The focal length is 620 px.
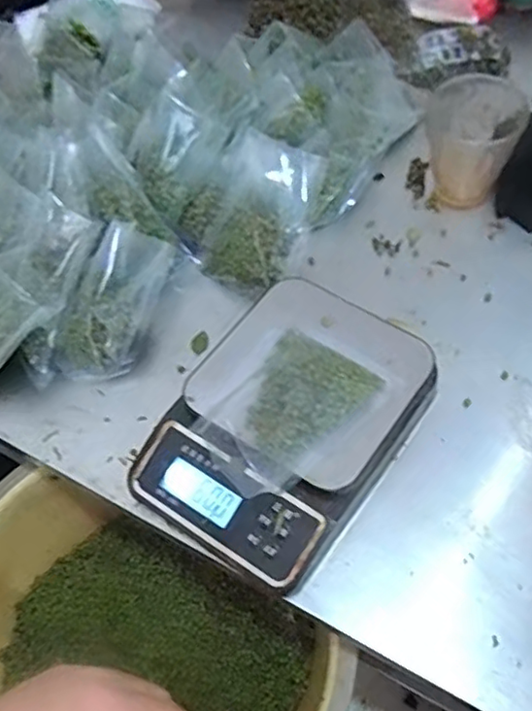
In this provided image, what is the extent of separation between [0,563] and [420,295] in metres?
0.463

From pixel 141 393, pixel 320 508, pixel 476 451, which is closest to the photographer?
pixel 320 508

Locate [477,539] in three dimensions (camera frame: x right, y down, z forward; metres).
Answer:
(0.153, 0.133, 0.428)

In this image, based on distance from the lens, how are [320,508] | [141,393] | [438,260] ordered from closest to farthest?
[320,508]
[141,393]
[438,260]

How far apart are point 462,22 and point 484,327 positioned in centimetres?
40.0

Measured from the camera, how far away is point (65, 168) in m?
0.529

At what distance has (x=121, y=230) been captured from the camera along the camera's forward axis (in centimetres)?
51.1

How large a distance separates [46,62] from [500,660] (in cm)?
64.7

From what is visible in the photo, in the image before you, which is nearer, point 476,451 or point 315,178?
point 476,451

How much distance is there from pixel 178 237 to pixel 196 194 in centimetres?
4.6

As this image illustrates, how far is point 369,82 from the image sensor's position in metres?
0.618

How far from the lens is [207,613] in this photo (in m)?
0.591

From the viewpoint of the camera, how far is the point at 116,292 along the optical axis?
1.708ft

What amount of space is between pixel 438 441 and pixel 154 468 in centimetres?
21.6

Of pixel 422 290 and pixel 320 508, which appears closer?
pixel 320 508

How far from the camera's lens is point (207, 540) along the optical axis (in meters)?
0.437

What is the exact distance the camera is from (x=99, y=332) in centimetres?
52.2

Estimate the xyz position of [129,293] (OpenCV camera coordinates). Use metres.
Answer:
(-0.108, -0.046, 0.519)

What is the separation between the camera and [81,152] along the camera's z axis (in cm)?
53.2

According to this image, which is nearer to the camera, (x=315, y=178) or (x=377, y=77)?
(x=315, y=178)

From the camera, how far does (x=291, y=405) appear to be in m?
0.416

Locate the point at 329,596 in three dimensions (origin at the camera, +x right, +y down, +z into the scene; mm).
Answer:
(44, 170, 417)

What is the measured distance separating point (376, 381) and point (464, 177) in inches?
9.74
